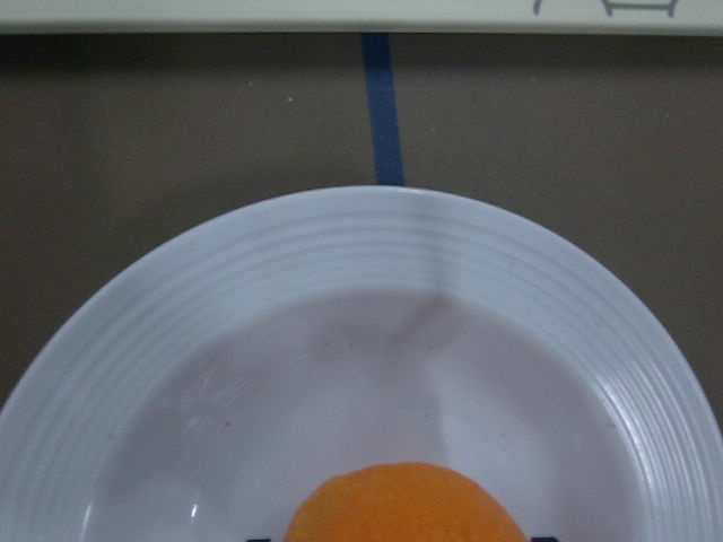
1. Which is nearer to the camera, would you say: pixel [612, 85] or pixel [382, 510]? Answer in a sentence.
Pixel [382, 510] is closer.
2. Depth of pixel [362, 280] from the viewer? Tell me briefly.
152 mm or so.
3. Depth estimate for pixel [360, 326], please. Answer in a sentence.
The camera is 158 mm from pixel [360, 326].
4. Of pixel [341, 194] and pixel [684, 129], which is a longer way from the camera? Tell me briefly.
Pixel [684, 129], I'd say.
